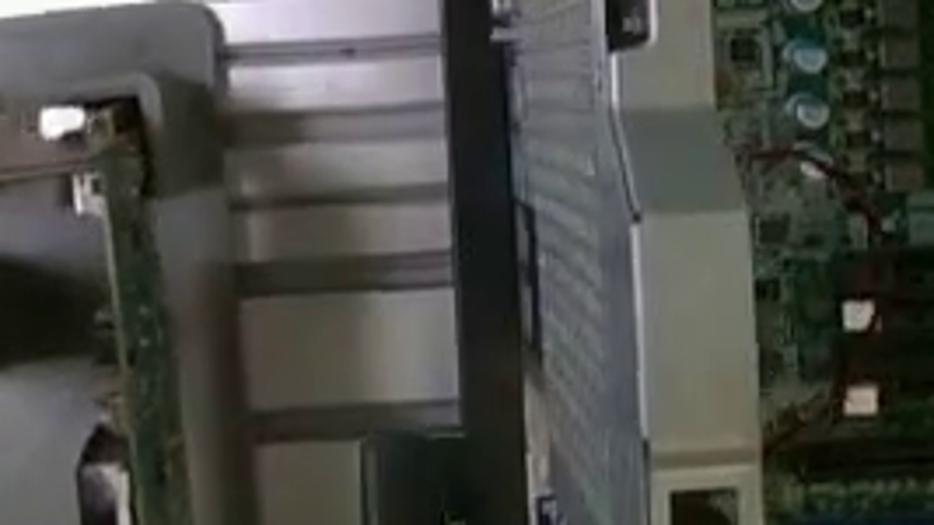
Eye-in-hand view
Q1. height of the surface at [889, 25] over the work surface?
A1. approx. 1 inch

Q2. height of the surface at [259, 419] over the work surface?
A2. approx. 0 inches

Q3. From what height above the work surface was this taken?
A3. approx. 14 inches

